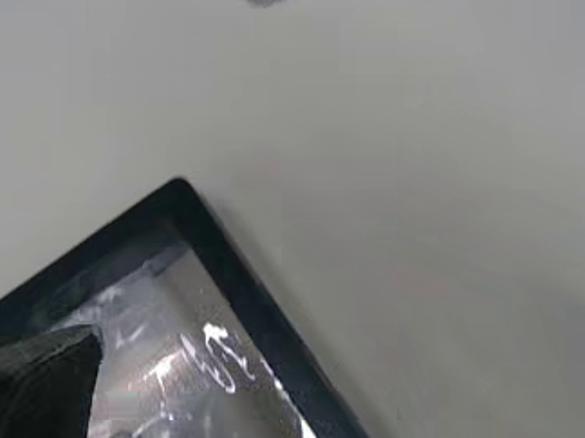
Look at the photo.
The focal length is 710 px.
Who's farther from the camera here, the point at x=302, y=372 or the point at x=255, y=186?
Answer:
The point at x=255, y=186.
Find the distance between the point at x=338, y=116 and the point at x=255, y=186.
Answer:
2.4 cm.
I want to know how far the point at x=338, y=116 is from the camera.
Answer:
16.1 cm.
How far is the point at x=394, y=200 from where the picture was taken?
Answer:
15.1 cm.
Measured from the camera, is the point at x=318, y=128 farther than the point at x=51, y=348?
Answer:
Yes.
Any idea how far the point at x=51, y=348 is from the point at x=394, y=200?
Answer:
8.5 cm.
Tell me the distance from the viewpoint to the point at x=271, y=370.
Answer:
12.6 cm.
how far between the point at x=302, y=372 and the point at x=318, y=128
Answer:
6.0 cm.
